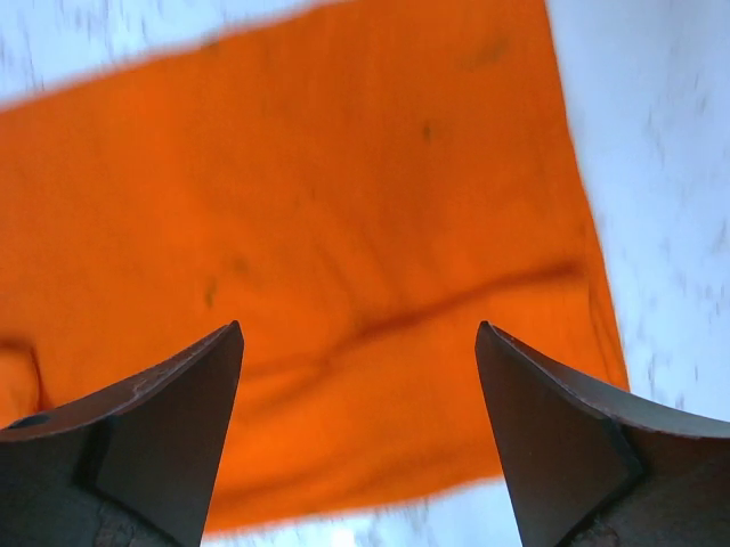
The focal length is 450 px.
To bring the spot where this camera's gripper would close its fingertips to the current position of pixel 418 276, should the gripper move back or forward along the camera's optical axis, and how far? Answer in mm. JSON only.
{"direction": "forward", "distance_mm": 120}

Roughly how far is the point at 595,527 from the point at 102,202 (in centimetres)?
29.8

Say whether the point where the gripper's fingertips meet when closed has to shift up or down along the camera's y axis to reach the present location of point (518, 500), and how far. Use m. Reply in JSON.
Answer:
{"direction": "down", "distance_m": 0.036}

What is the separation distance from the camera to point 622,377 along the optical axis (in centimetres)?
27.0

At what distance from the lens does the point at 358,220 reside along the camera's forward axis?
265mm

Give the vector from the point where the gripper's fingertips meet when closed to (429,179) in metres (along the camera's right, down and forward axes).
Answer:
(0.040, -0.076, 0.109)

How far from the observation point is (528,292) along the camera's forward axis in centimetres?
26.5

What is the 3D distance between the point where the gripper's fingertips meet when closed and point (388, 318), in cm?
12.8

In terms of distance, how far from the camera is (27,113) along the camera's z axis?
268 mm

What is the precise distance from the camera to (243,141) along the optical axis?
0.859 feet

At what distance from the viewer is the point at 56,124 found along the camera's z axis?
26.8 cm

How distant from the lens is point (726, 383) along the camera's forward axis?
0.882 ft

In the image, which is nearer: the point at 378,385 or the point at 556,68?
the point at 556,68

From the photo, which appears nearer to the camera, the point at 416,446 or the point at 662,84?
the point at 662,84

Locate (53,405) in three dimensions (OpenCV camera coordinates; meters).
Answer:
(-0.214, 0.090, 0.305)

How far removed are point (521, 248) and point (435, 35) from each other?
0.13m

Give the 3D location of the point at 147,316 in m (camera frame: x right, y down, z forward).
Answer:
(-0.139, 0.027, 0.287)

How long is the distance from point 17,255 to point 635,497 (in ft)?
1.14

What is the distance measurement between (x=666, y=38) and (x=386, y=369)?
242 millimetres

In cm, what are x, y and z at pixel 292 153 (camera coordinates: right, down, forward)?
(-4.1, -7.1, 26.1)

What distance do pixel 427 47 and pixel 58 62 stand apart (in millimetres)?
217

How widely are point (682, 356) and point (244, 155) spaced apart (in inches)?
11.42

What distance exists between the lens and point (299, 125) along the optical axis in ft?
0.85

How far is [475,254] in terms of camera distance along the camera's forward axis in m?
0.26
